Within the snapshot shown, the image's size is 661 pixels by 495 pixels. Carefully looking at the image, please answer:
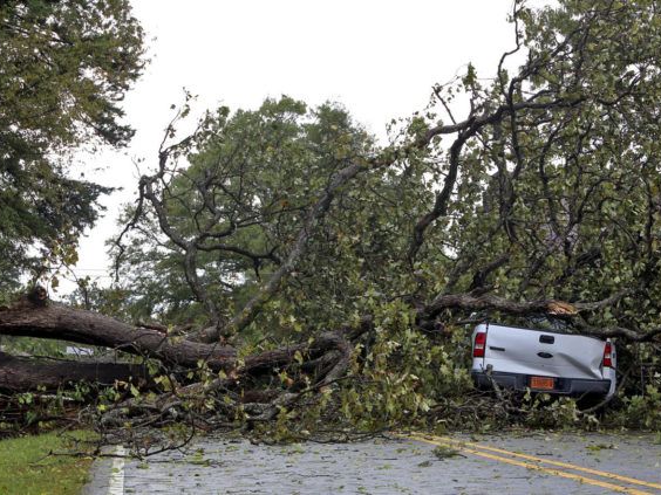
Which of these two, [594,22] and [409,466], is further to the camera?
[594,22]

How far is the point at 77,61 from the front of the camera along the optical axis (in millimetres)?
28766

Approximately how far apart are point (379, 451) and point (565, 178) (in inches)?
265

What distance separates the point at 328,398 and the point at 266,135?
11.2 meters

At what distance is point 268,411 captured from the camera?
39.4 ft

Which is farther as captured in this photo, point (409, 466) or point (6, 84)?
point (6, 84)

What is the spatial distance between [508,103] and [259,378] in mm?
5476

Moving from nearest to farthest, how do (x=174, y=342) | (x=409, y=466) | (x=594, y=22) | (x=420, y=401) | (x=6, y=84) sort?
(x=409, y=466) → (x=420, y=401) → (x=174, y=342) → (x=594, y=22) → (x=6, y=84)

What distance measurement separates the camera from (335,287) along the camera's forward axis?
58.7ft

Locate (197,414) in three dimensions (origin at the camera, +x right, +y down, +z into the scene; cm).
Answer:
(-149, 187, 1173)

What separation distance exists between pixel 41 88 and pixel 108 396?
15.8 metres

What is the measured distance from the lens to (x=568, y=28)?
30.6 metres

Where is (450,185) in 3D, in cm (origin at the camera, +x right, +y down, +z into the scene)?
(188, -97, 1641)

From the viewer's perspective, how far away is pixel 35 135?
98.9 feet

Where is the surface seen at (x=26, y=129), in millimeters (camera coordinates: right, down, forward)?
(-8363, -3255, 28885)

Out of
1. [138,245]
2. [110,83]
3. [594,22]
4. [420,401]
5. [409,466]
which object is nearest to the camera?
[409,466]

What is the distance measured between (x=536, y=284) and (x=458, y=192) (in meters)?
2.39

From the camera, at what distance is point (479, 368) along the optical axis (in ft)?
44.9

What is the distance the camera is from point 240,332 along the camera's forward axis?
56.5ft

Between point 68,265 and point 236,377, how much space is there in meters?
2.76

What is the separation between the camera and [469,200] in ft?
57.0

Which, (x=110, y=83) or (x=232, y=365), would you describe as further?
(x=110, y=83)

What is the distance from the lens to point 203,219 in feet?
144
